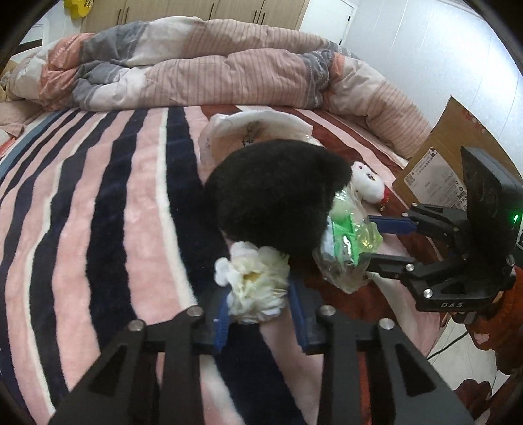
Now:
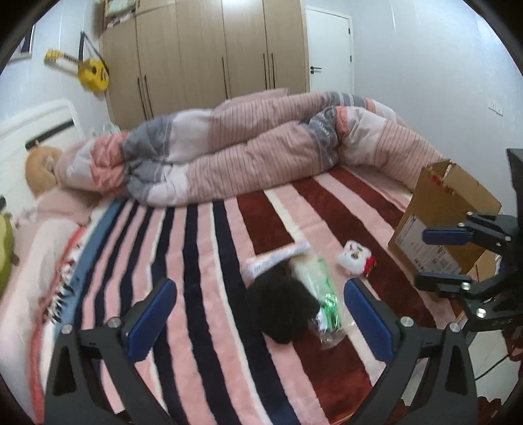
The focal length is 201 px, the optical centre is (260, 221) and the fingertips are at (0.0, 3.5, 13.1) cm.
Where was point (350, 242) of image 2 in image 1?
[358, 163]
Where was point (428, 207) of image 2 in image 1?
[453, 141]
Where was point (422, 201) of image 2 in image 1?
[447, 134]
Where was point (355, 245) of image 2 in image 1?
[366, 168]
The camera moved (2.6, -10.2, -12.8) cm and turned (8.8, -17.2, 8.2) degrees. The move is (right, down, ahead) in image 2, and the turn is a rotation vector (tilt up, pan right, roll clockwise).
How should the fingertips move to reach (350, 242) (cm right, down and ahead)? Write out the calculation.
Same point in image 1: (358, 163)
Lens distortion: significant, but it mostly cancels in the depth
Without the rotation = (358, 163) rotated by (-8.8, 17.2, -8.2) degrees = (432, 166)
Shift in x = 432 − 350 = 82 px
Pixels from centre = 432 − 260 = 172 px
Depth = (focal length × move right − pixels from centre × move ahead) / shift = (201 × 2.6 − 172 × (-12.8)) / 82 = (522.6 − (-2201.6)) / 82 = 2724.2 / 82 = 33.2 cm
Right of the camera ≈ 16.0 cm
Down from the camera ≈ 3.8 cm
From the fingertips = (right, down, depth) − fingertips = (16.0, 3.8, 33.2) − (0.0, 3.5, 13.1) = (16.0, 0.3, 20.1) cm
If I closed now, would that point be between the fingertips? no
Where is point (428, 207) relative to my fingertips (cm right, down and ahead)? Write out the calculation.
Same point in image 1: (453, 141)
Lens distortion: too large to triangulate
Depth by eye ≈ 21.6 cm
Right of the camera ≈ 24.4 cm
Down from the camera ≈ -2.0 cm
From the fingertips = (right, down, depth) − fingertips = (24.4, -2.0, 21.6) − (0.0, 3.5, 13.1) = (24.4, -5.5, 8.5) cm
If I closed now, would that point be between the fingertips? no
